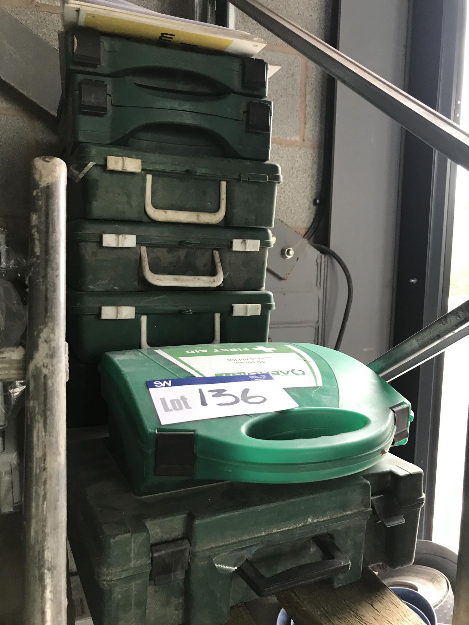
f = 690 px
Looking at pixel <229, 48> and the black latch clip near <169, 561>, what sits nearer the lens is the black latch clip near <169, 561>.
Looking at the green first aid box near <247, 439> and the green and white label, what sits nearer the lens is the green first aid box.
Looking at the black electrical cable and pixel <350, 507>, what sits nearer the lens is pixel <350, 507>.
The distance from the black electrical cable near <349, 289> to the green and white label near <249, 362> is 53.2 cm.
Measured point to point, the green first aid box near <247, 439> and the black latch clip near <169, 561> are 11.9 cm apart.
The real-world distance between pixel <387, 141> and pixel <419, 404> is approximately 46.1 cm.
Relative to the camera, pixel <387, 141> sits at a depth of 120.4 cm.
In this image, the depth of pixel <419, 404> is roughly 119.7 cm.
